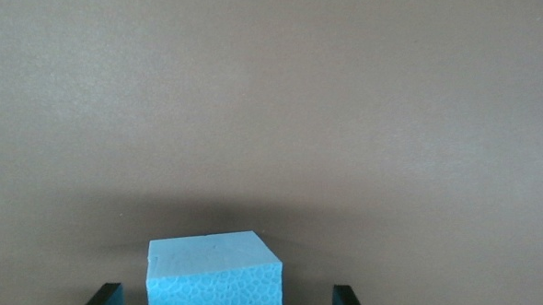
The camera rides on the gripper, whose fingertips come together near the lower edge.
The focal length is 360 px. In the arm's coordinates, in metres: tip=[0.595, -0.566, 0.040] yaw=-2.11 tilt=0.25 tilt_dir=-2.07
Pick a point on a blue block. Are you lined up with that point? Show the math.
Blue block: pixel (213, 299)
Where the gripper would land: (228, 291)
Offset right in the image ≈ -0.010 m
Offset up in the image ≈ 0.008 m (as if seen from straight overhead; perspective puts the point's pixel below the landing spot)
Image right, in the arm's axes = (cos(yaw), sin(yaw)) = (cos(-2.11), sin(-2.11)) = (-0.513, -0.858)
Image up, in the arm's axes = (-sin(yaw), cos(yaw)) = (0.858, -0.513)
Move = offset right × image right + offset up × image up = -0.010 × (-0.513, -0.858) + 0.008 × (0.858, -0.513) = (0.012, 0.004) m
Target = tip + move = (0.595, -0.566) + (0.012, 0.004) = (0.607, -0.562) m
Distance to move = √(0.012² + 0.004²) = 0.013 m
Lined up (within 0.02 m)? 0.013 < 0.02, so yes
